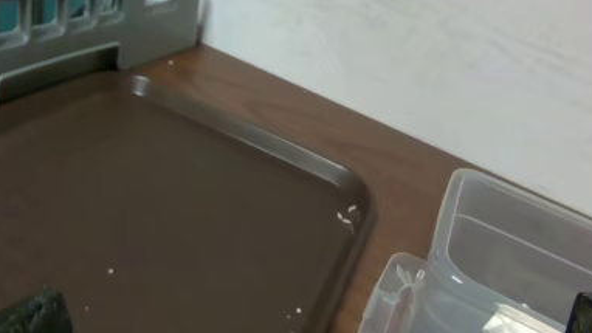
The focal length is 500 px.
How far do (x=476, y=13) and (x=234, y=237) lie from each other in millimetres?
369

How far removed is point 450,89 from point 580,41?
14.3 cm

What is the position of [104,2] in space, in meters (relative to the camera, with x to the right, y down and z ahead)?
(-0.180, -0.155, 0.475)

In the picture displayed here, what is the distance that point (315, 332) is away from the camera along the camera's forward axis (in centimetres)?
31.5

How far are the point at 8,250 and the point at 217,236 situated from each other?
12.9cm

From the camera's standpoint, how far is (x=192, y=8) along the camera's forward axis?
0.619 m

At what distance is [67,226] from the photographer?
0.330m

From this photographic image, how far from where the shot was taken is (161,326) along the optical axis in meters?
0.288

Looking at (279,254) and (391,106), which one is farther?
(391,106)

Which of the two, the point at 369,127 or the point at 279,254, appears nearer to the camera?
the point at 279,254

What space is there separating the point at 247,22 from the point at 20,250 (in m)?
0.424

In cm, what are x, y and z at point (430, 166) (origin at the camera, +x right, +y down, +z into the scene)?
(15.2, 0.0, 56.5)

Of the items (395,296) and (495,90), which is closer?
(395,296)

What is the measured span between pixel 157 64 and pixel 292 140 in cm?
18.8

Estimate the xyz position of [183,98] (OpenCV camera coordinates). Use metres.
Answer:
(-0.110, -0.067, 0.497)

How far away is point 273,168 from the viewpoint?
459 millimetres

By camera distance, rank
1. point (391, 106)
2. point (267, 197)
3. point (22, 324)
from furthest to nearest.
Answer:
point (391, 106), point (267, 197), point (22, 324)

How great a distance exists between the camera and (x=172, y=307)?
0.301 m

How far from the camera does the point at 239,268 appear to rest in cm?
34.3

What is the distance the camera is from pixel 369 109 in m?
0.628

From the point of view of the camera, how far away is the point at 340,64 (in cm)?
61.9

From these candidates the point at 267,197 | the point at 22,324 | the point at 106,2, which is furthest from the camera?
the point at 106,2

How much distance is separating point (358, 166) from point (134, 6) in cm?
28.2
